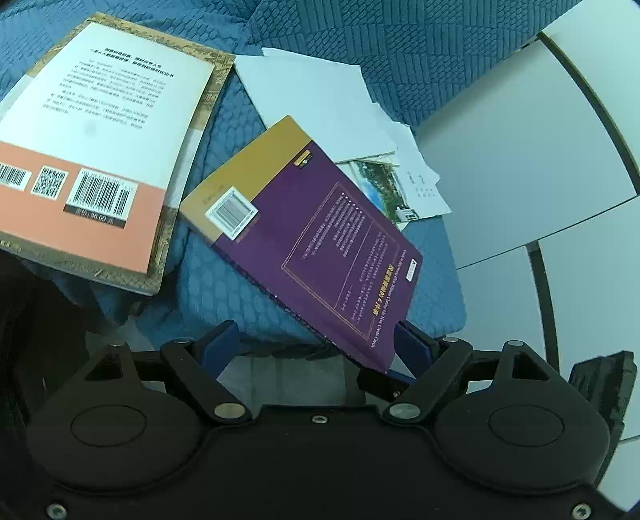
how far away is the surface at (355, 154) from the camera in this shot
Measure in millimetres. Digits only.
348
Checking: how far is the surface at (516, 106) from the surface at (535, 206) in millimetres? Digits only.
200
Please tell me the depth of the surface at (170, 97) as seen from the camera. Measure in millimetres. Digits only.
196
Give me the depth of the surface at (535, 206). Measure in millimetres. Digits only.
410
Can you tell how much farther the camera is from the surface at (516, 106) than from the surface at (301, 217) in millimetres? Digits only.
172
